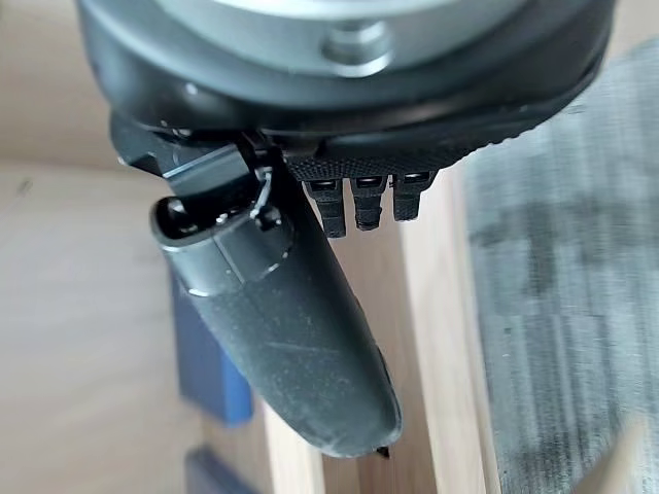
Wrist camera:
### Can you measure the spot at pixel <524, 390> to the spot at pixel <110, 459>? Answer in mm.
In the real scene, the spot at pixel <524, 390> and the spot at pixel <110, 459> are separated by 732 mm, point to point.

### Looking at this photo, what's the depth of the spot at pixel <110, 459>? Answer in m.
In camera coordinates, the spot at pixel <110, 459> has a depth of 0.499 m.

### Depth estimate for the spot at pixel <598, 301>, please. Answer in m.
In camera coordinates, the spot at pixel <598, 301> has a depth of 0.510 m.

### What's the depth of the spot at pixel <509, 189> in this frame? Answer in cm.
The range from the camera to the spot at pixel <509, 189> is 59.3 cm.

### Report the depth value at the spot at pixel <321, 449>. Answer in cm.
The spot at pixel <321, 449> has a depth from the camera of 9.3 cm.

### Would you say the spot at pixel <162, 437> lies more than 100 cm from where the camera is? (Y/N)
N

